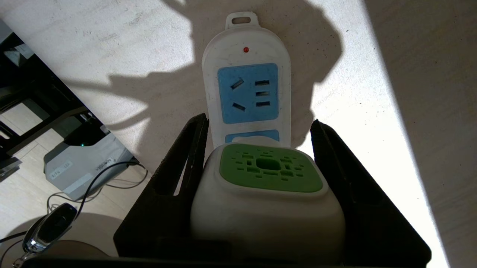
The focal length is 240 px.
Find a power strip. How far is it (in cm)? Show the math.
Location: (246, 58)
Edges: (204, 79), (290, 79)
Size in the image = 290 − 204 = 86 px
Physical size ≈ 5.6 cm
Depth = focal length × physical size / size in the image = 240 × 5.6 / 86 = 15.6 cm
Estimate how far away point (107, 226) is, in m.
1.301
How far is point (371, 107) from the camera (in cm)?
19.5
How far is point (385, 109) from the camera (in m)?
0.196
